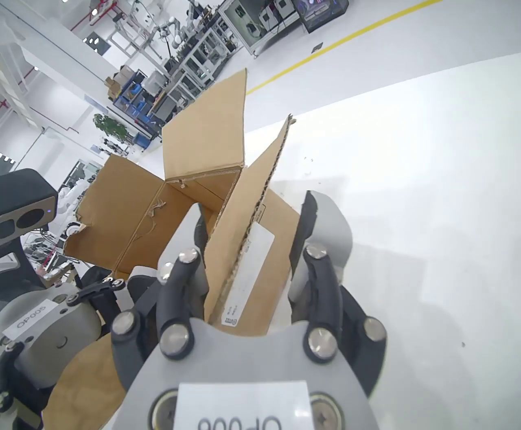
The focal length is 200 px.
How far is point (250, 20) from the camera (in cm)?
271.6
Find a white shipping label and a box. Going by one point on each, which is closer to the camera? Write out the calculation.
White shipping label: pixel (259, 241), depth ≈ 25.7 cm
Box: pixel (131, 212), depth ≈ 43.7 cm
Comparison: 25.7 < 43.7
Answer: white shipping label
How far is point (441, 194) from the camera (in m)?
0.218
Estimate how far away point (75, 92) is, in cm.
478.2
